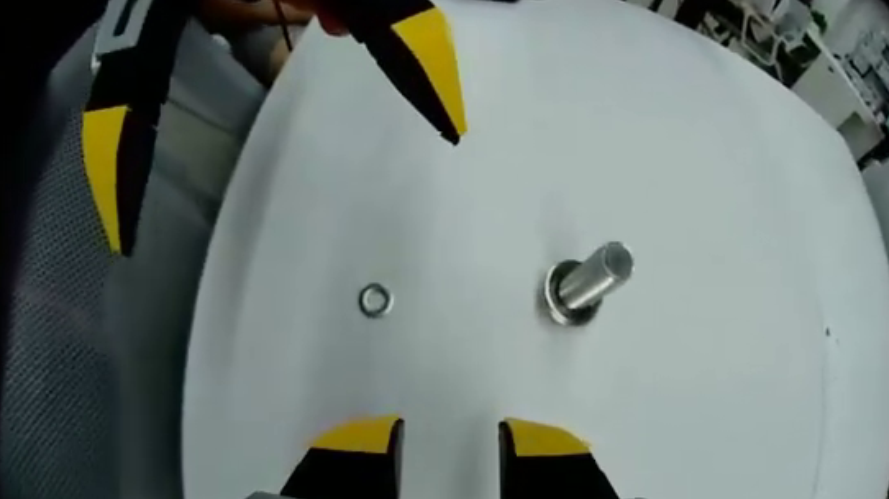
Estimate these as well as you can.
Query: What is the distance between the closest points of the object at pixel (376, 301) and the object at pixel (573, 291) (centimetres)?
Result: 8 cm
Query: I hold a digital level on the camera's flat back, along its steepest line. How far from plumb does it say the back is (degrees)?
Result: 67 deg
